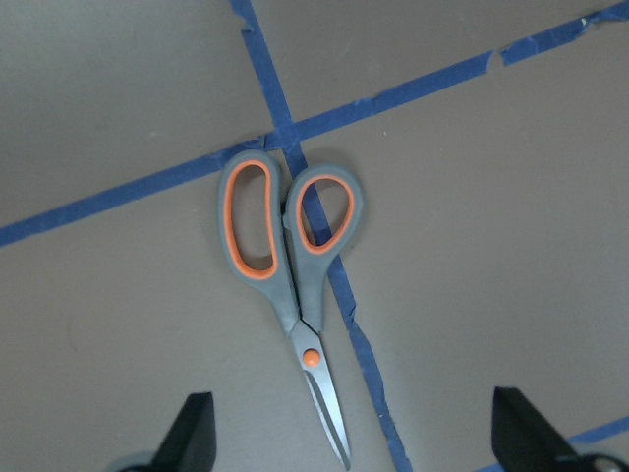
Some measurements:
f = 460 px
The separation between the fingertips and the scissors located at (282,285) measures 0.099 m.
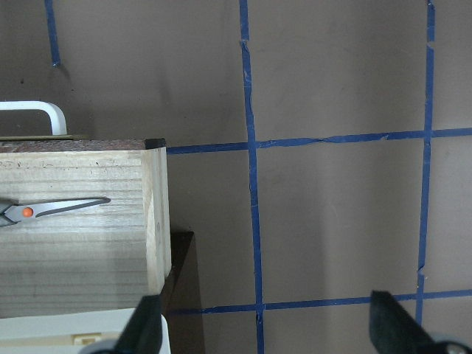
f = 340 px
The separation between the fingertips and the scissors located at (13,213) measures 0.303 m.
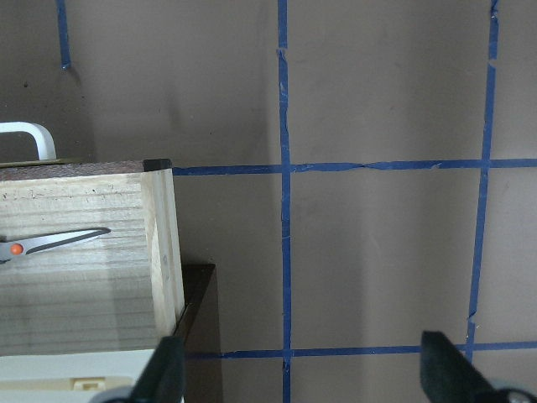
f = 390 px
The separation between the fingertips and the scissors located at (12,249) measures 0.307 m.
